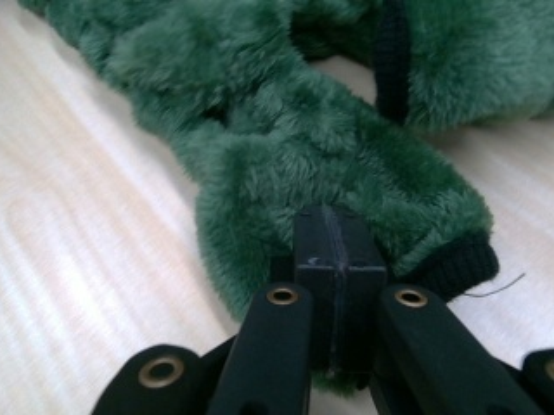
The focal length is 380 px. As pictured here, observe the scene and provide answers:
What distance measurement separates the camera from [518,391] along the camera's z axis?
0.05m

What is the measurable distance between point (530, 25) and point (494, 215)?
0.06 m

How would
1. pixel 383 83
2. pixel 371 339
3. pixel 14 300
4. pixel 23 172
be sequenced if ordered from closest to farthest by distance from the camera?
pixel 371 339 → pixel 383 83 → pixel 14 300 → pixel 23 172

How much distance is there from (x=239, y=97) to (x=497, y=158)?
8.7 centimetres

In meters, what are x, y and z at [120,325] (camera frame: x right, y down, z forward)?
(-0.046, 0.035, 0.112)

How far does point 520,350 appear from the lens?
100 mm

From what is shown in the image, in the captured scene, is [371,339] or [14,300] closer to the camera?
[371,339]

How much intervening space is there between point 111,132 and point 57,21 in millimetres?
57

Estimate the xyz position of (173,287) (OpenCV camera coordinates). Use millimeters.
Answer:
(-31, 25, 115)

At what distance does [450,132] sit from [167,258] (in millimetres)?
105

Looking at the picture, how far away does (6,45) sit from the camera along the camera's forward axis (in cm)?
16.8

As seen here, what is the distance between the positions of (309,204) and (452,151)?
0.207 feet

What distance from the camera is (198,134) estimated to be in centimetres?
10.7

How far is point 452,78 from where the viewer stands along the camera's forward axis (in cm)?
10.7

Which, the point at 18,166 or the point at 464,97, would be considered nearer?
the point at 464,97

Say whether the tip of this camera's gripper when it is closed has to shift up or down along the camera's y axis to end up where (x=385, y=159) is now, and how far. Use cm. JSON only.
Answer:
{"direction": "up", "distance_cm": 1.9}

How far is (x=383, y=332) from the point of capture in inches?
2.57

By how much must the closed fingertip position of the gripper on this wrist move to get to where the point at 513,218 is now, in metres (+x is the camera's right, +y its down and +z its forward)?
(0.062, -0.003, 0.003)

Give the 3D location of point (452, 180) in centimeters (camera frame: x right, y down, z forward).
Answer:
(4.3, -0.7, 9.0)

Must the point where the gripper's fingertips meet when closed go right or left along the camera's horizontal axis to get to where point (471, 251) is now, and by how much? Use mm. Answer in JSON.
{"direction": "right", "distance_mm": 31}

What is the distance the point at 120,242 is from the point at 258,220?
0.06 m

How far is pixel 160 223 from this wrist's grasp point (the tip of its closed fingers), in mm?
52

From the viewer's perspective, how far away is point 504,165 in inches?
4.82

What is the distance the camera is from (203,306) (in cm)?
11.2

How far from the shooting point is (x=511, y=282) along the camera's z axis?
4.21 inches

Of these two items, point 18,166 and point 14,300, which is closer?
point 14,300

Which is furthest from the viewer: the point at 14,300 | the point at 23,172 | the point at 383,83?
the point at 23,172
